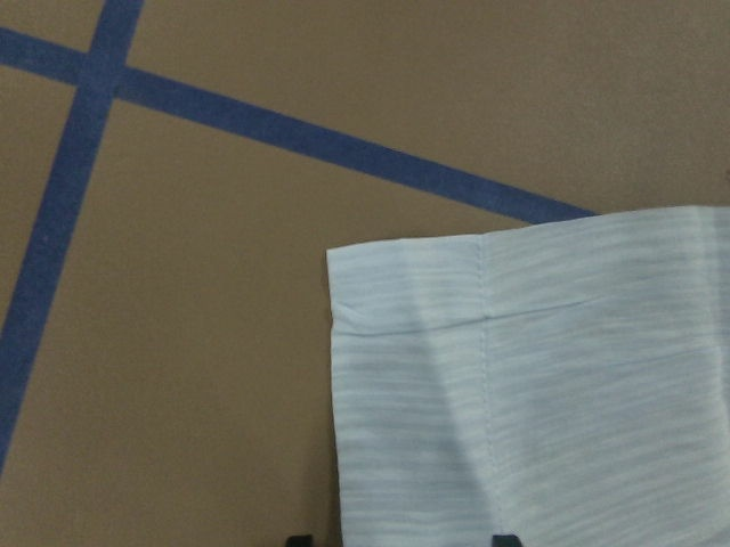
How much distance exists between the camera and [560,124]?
0.172 meters

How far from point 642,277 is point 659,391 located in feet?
0.122

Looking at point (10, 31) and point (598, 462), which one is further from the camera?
point (598, 462)

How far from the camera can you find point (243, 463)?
14.8cm

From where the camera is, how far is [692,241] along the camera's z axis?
177mm

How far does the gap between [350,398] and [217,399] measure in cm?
3.7

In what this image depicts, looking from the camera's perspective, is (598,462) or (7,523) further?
(598,462)

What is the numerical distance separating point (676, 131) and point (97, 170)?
0.184m

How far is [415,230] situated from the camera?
6.35 inches

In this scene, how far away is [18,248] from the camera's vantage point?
0.457ft

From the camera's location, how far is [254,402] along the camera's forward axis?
149 mm

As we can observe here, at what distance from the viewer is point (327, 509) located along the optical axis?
0.498 ft

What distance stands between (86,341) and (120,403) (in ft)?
0.063

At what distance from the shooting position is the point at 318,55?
15.8 centimetres

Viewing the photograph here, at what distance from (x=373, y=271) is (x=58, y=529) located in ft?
0.355

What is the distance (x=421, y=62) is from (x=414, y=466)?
0.122 metres

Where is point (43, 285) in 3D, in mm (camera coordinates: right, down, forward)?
(-85, 2, 140)

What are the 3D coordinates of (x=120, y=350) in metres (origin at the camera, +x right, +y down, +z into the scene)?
(-0.066, 0.020, 0.143)

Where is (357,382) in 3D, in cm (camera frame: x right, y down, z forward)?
(-0.2, 3.1, 15.4)

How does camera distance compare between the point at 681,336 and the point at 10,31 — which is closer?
the point at 10,31

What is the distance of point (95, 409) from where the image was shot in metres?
0.141
